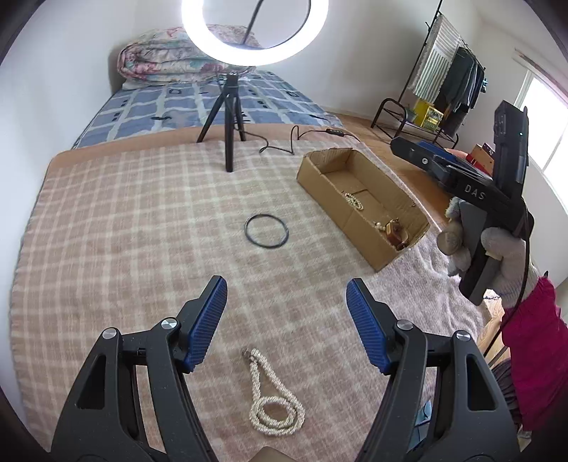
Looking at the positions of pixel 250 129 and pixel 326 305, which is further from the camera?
pixel 250 129

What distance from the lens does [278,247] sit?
0.334 metres

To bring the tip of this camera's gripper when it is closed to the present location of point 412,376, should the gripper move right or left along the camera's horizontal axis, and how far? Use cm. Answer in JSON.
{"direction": "right", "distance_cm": 4.0}

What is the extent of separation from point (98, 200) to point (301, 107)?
2.781ft

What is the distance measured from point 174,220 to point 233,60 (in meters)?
0.300

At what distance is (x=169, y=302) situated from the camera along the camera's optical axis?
0.235m

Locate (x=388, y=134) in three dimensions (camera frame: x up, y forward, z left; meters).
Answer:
(0.846, 1.775, -0.972)

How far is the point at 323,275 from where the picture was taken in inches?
12.55

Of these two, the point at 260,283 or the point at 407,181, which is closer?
the point at 260,283

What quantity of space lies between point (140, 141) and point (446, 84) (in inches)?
100.37

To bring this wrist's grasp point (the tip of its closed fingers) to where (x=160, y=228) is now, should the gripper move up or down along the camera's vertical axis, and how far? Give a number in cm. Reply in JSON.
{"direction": "up", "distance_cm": 2.8}

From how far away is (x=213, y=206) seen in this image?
0.355m

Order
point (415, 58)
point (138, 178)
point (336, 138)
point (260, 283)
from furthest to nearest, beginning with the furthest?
point (415, 58)
point (336, 138)
point (138, 178)
point (260, 283)

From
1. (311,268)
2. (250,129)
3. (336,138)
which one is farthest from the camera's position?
(336,138)

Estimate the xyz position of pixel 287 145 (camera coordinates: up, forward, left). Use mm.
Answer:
(205, 547, -6)

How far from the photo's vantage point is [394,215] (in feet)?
1.476

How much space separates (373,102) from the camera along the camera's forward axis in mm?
1912

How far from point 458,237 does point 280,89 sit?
3.705 feet

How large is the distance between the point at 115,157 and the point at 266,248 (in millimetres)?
408

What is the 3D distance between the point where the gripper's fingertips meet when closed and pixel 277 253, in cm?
19.5

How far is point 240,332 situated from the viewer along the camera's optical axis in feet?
0.782

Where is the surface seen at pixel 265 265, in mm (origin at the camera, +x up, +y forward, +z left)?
(-58, 307, 28)

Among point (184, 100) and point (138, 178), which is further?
point (184, 100)

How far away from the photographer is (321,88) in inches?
64.63

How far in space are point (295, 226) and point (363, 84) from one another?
2.036m

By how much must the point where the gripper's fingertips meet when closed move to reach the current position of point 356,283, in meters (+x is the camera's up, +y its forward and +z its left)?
(0.004, -0.024, -0.038)

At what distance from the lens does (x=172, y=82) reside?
805mm
